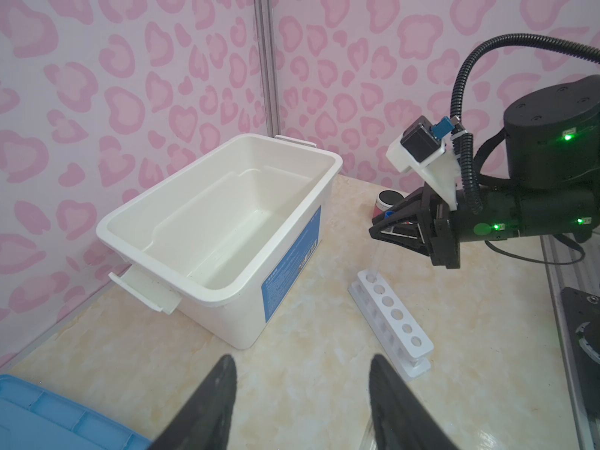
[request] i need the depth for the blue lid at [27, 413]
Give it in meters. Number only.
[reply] 0.325
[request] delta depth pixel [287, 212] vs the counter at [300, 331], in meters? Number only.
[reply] 0.175
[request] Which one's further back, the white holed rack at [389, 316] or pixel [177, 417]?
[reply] white holed rack at [389, 316]
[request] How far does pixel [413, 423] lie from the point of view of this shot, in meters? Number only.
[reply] 0.062
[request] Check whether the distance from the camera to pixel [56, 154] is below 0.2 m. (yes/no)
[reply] No
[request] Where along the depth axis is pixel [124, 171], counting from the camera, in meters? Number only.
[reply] 0.473
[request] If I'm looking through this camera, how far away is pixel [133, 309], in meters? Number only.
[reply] 0.438
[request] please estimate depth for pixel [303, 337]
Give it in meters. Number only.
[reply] 0.395
